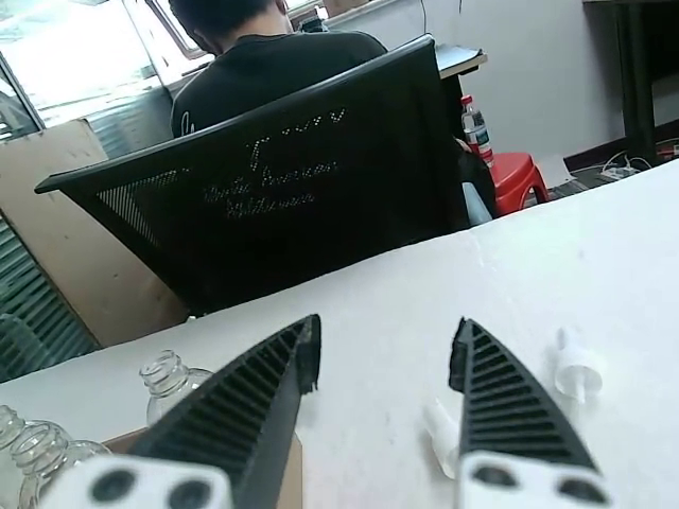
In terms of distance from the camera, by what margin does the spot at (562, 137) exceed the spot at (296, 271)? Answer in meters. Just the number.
1.76
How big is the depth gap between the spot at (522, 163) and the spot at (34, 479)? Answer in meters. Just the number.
1.32
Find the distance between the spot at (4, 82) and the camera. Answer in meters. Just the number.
1.29
